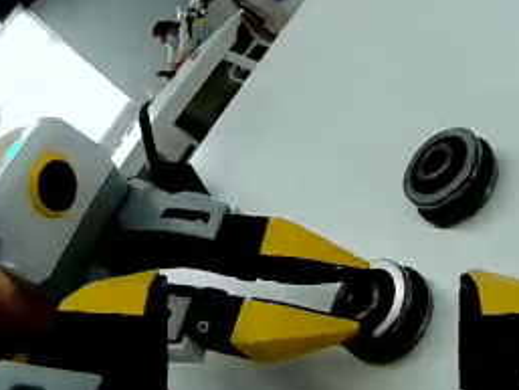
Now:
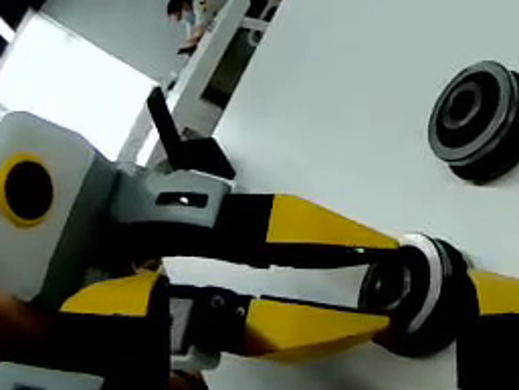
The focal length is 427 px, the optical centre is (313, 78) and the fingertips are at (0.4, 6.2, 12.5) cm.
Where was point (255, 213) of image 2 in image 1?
[251, 231]
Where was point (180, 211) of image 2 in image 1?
[184, 224]
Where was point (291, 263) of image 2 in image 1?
[274, 278]
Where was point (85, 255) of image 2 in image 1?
[91, 253]
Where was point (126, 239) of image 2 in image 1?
[129, 244]
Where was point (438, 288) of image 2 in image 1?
[400, 305]
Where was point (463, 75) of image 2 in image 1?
[438, 137]
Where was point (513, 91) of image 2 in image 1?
[478, 154]
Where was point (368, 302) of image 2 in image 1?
[340, 311]
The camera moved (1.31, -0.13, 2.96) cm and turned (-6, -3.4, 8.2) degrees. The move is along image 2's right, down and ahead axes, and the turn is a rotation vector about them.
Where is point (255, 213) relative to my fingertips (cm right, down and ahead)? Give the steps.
In image 1: (251, 231)
Lens distortion: small
Corrected for the turn = (251, 231) rotated by (6, 3.4, -8.2) degrees = (297, 187)
Disparity in x = 297 − 255 = 42 px
Pixels from centre = 297 − 313 = -16 px
Depth = (focal length × move right − pixels from centre × move ahead) / disparity = (427 × 1.31 − (-16) × 2.96) / 42 = (559.37 − (-47.36)) / 42 = 606.73 / 42 = 14.4 cm
Right of the camera ≈ -2.0 cm
Down from the camera ≈ 4.7 cm
Offset = (right, down, depth) − fingertips = (-2.0, 4.7, 14.4) − (0.4, 6.2, 12.5) = (-2.4, -1.5, 1.9) cm
Would closing now pinch that exact spot? no
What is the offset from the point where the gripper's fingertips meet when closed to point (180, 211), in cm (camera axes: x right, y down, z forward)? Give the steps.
In image 1: (184, 224)
Lens distortion: significant, but it mostly cancels in the depth
Corrected for the turn = (184, 224) rotated by (6, 3.4, -8.2) degrees = (233, 188)
Disparity in x = 233 − 180 = 53 px
Pixels from centre = 233 − 313 = -80 px
Depth = (focal length × move right − pixels from centre × move ahead) / disparity = (427 × 1.31 − (-80) × 2.96) / 53 = (559.37 − (-236.8)) / 53 = 796.17 / 53 = 15.0 cm
Right of the camera ≈ -5.0 cm
Down from the camera ≈ 5.0 cm
Offset = (right, down, depth) − fingertips = (-5.0, 5.0, 15.0) − (0.4, 6.2, 12.5) = (-5.4, -1.2, 2.5) cm
Would closing now pinch that exact spot? no
